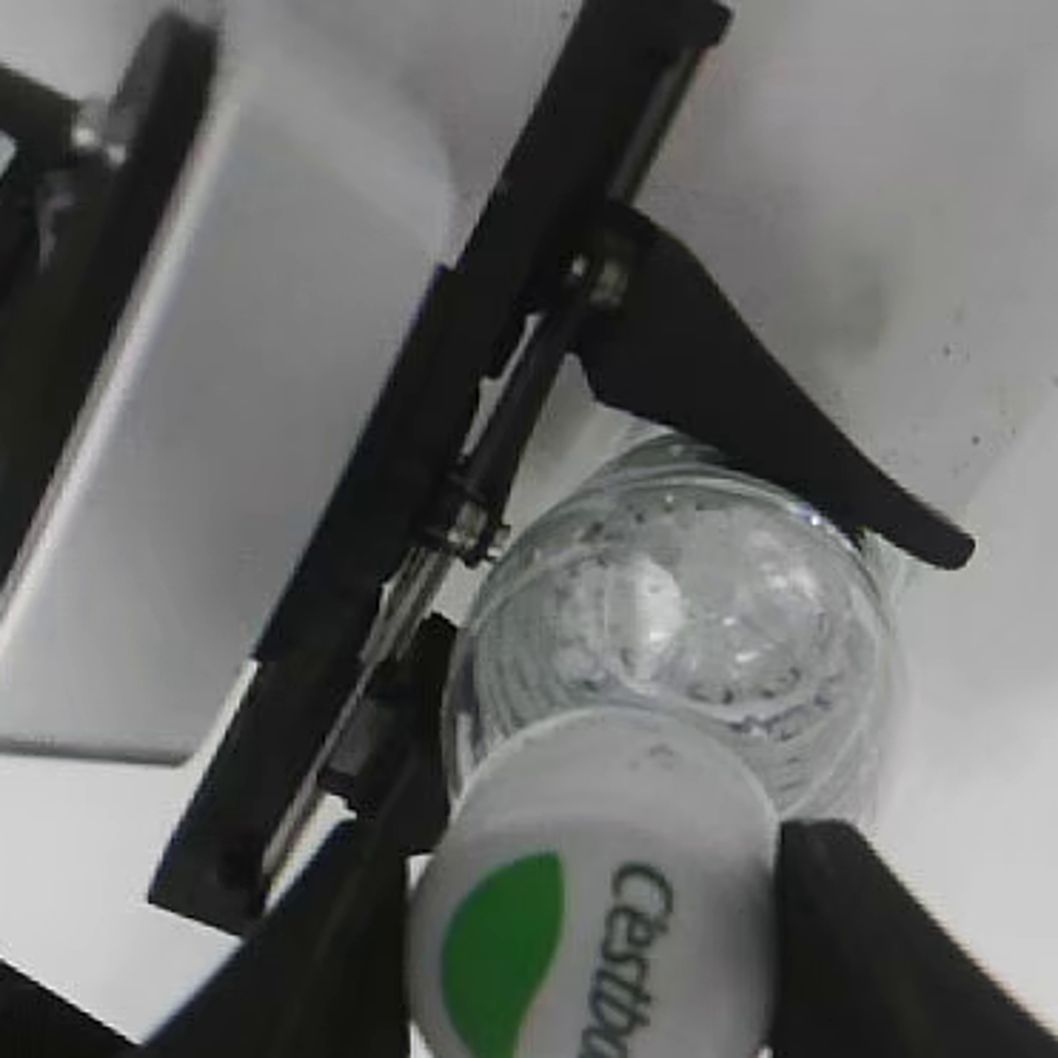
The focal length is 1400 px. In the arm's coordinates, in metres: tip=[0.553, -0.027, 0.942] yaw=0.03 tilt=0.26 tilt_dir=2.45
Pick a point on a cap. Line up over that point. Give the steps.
Cap: at (591, 968)
Going straight down, the gripper lands at: (598, 925)
Error right in the picture ≈ 0.001 m
Error up in the picture ≈ 0.002 m
Picture right, in the arm's axes = (cos(yaw), sin(yaw)) = (cos(0.03), sin(0.03)) = (1.000, 0.030)
Picture up, in the arm's axes = (-sin(yaw), cos(yaw)) = (-0.030, 1.000)
Move = error right * picture right + error up * picture up = 0.001 * (1.000, 0.030) + 0.002 * (-0.030, 1.000) = (0.001, 0.002) m
Target = tip + move = (0.553, -0.027) + (0.001, 0.002) = (0.554, -0.025) m
Length of the move = sqrt(0.001^2 + 0.002^2) = 0.002 m
Lined up before moving (within 0.02 m)? 0.002 < 0.02, so yes
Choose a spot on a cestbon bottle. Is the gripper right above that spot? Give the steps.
Cestbon bottle: at (677, 643)
Going straight down, the gripper lands at: (598, 925)
Error right in the picture ≈ -0.001 m
Error up in the picture ≈ 0.009 m
Picture right, in the arm's axes = (cos(yaw), sin(yaw)) = (cos(0.03), sin(0.03)) = (1.000, 0.030)
Picture up, in the arm's axes = (-sin(yaw), cos(yaw)) = (-0.030, 1.000)
Move = error right * picture right + error up * picture up = -0.001 * (1.000, 0.030) + 0.009 * (-0.030, 1.000) = (-0.001, 0.009) m
Target = tip + move = (0.553, -0.027) + (-0.001, 0.009) = (0.552, -0.018) m
Length of the move = sqrt((-0.001)^2 + 0.009^2) = 0.009 m
Lined up (within 0.02 m)? 0.009 < 0.02, so yes
